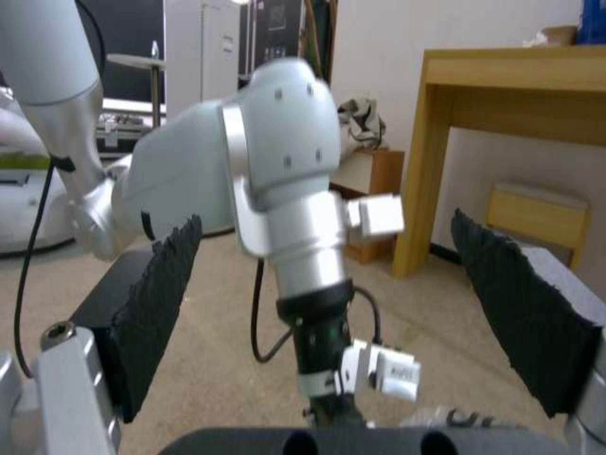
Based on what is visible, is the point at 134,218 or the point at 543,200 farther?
the point at 543,200

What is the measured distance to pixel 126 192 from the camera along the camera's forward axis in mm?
375

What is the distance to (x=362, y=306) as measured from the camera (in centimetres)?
122.3

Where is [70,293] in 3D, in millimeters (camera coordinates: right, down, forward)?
(-844, 189, 1125)

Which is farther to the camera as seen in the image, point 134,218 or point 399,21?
point 399,21

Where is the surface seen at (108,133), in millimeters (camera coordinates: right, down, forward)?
(-2019, -713, 3235)

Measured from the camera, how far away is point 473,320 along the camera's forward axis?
1.228 metres

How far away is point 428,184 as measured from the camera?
1.494m

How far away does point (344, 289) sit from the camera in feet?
0.781

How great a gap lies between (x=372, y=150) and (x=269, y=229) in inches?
49.48

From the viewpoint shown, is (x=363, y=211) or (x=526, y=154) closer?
(x=363, y=211)

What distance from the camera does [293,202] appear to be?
0.788ft

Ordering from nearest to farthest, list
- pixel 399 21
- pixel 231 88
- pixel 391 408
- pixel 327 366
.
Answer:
1. pixel 327 366
2. pixel 391 408
3. pixel 399 21
4. pixel 231 88

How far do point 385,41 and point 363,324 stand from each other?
4.337 feet

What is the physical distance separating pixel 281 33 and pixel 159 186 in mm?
2925

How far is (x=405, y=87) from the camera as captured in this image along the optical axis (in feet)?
5.827

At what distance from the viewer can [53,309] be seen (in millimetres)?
1036

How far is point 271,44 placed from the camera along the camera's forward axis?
304.1 cm

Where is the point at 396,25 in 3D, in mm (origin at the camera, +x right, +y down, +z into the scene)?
(543, -856, 1774)

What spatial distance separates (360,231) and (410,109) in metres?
1.680

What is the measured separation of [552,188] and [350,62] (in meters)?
1.223

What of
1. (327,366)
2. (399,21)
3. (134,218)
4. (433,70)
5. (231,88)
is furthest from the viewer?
(231,88)

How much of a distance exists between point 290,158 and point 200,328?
0.887m
